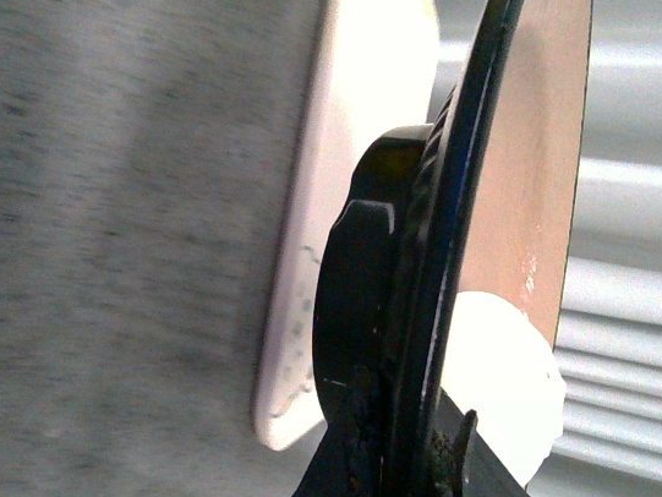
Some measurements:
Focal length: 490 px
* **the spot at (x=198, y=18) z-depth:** 198 mm.
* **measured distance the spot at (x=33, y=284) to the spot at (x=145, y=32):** 92 mm.
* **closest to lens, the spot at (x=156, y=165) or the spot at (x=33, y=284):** The spot at (x=33, y=284).
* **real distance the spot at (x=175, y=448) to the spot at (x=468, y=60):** 213 mm.
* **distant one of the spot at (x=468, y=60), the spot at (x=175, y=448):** The spot at (x=175, y=448).
